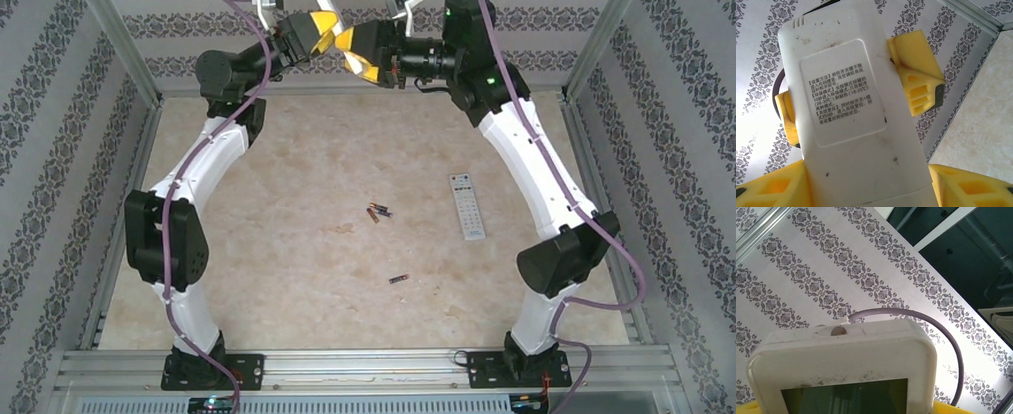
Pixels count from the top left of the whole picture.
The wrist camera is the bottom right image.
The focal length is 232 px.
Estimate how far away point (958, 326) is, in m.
0.803
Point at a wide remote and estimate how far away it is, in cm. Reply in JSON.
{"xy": [844, 383], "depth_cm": 6.7}
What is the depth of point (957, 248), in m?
1.975
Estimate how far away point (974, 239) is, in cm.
192.5
